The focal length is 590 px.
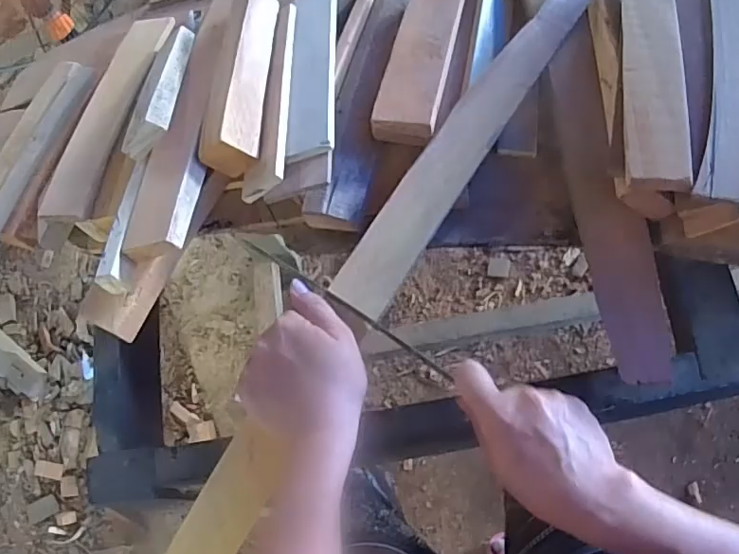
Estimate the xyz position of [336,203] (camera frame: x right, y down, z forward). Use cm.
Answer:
(-2.6, -6.1, 47.4)

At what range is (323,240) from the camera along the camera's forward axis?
1.667 ft

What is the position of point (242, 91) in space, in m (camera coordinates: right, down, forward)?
(-0.107, -0.163, 0.479)

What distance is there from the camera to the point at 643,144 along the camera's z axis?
0.376m

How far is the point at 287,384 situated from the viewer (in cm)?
39.6

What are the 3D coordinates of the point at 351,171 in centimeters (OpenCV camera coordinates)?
(-1.5, -8.9, 48.6)

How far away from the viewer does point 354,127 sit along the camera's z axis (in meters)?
0.502

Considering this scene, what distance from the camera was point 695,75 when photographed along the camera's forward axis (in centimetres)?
39.6

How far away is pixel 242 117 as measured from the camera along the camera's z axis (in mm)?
470

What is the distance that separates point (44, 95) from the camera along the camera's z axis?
0.618 m

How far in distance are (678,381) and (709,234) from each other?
0.395 ft

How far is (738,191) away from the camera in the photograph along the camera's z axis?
1.105 feet

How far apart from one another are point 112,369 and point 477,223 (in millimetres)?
355

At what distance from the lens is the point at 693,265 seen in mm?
437
